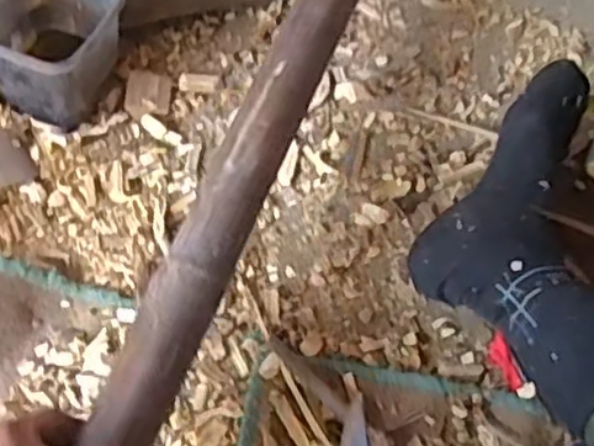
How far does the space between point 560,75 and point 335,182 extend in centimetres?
22.2

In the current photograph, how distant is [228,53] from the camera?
0.825 metres

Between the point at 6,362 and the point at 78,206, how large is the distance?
0.510ft

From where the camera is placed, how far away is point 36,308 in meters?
0.679

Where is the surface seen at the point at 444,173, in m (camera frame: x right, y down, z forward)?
(0.141, -0.049, 0.771)

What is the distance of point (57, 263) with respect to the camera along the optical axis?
704 mm

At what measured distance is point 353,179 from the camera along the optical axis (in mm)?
763

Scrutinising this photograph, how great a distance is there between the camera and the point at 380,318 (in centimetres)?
70.0

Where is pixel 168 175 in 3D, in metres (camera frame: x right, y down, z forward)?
(-0.124, -0.046, 0.751)

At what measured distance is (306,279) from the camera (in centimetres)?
71.8

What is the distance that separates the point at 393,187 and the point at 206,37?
0.263 meters

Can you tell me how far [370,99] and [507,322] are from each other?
281 millimetres

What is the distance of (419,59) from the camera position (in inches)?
32.77

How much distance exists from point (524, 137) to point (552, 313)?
17.0cm

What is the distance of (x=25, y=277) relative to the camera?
0.679m

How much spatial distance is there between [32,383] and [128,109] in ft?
0.922

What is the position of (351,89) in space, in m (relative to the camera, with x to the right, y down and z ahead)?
(0.055, -0.137, 0.810)

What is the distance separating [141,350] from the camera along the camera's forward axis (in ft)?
1.779
